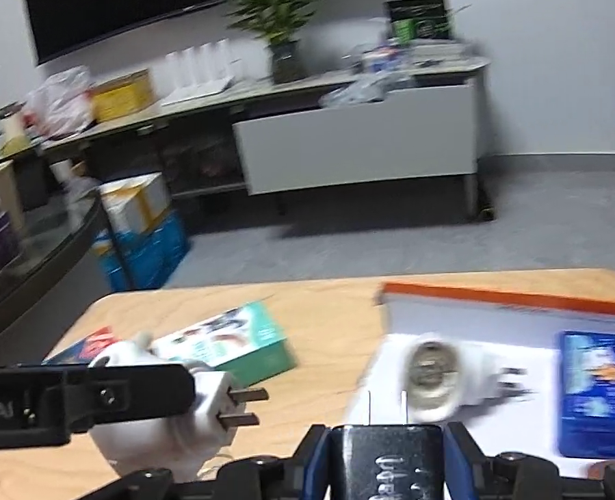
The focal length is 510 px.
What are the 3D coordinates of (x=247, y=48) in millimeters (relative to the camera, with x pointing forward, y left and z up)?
(1648, 220, 692)

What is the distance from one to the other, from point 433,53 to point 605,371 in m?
1.32

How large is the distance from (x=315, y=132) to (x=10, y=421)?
4.072 ft

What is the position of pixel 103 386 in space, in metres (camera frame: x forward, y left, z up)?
(0.139, 0.062, -0.038)

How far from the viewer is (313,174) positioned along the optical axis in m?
1.36

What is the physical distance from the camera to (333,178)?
135.7 cm

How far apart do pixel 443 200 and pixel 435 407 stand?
136.2 cm

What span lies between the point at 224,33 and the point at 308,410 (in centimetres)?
156.6

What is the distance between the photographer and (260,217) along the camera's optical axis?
1718 mm

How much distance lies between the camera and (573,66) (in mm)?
1464

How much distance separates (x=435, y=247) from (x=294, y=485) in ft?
4.24

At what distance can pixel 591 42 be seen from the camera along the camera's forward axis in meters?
1.40

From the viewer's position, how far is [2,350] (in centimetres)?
57.7

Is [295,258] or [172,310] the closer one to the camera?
[172,310]

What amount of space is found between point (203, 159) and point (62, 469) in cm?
132.9

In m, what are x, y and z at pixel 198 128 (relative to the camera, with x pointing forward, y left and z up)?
(1.532, 0.343, 0.380)

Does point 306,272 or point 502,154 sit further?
point 502,154

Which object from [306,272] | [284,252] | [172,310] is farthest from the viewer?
[284,252]

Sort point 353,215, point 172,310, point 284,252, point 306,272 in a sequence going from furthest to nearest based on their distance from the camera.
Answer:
point 353,215 > point 284,252 > point 306,272 > point 172,310

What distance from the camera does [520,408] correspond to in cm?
30.7

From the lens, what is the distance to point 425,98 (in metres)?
1.20

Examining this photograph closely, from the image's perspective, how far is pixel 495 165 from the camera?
172.7 cm

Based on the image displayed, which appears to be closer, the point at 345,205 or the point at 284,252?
the point at 284,252
